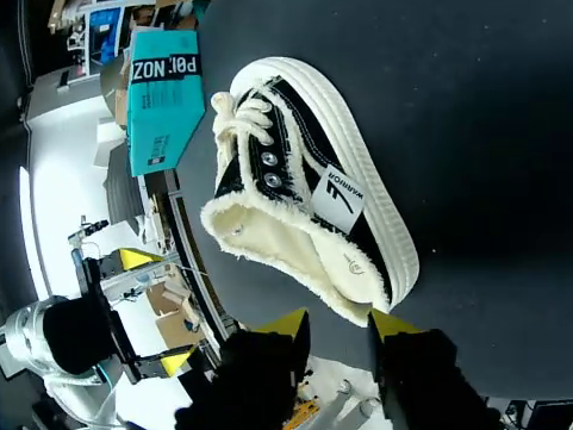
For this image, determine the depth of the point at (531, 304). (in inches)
3.9
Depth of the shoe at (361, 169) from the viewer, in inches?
6.9
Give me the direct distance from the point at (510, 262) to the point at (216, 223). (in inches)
8.0
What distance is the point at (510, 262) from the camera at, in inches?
4.4
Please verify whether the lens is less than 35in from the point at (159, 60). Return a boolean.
true
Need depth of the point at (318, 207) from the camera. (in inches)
6.1
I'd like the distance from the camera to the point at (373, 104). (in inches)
6.6
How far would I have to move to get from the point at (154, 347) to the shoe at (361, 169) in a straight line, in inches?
131.5
